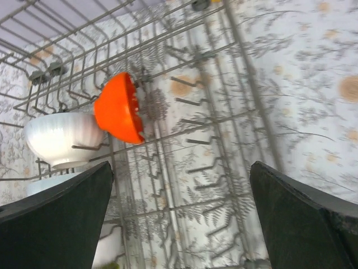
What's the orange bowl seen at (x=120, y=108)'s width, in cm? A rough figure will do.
7 cm
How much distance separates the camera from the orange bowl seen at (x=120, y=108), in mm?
331 mm
